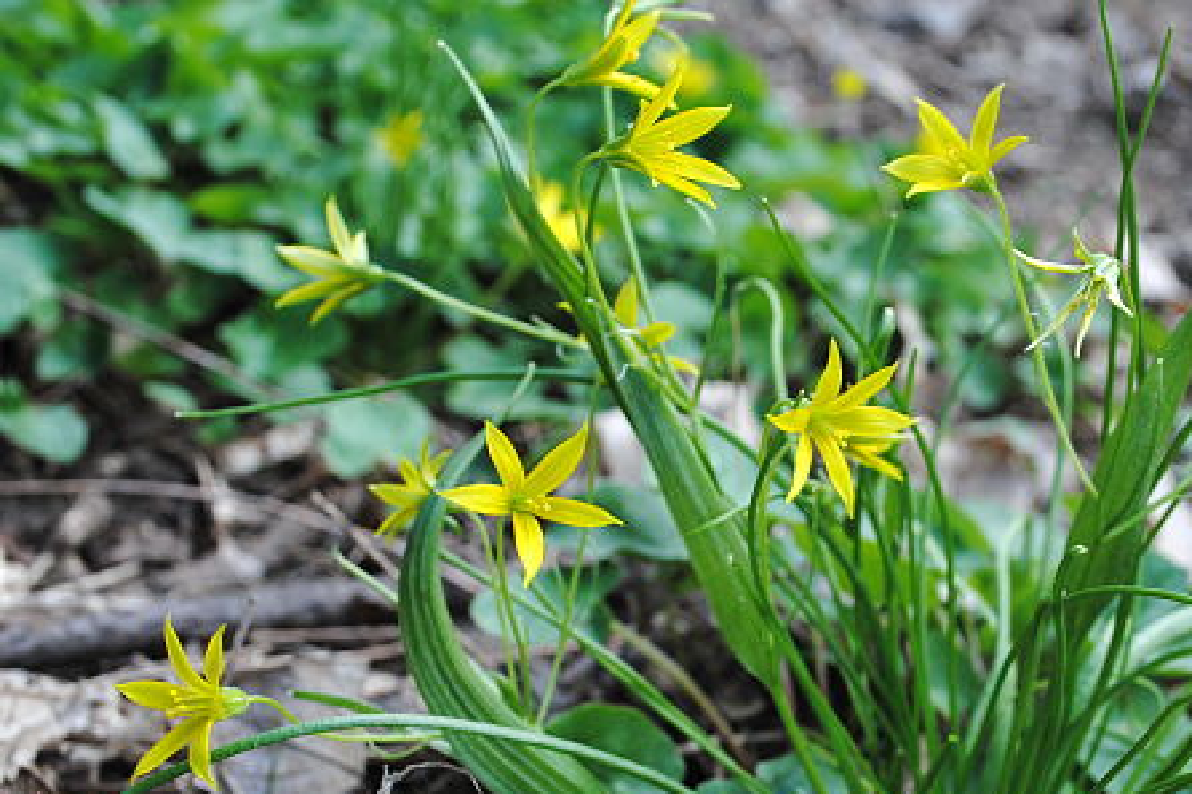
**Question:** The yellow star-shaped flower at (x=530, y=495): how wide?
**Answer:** approx. 24 millimeters

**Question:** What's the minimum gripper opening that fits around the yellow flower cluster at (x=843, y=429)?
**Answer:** approx. 23 millimeters

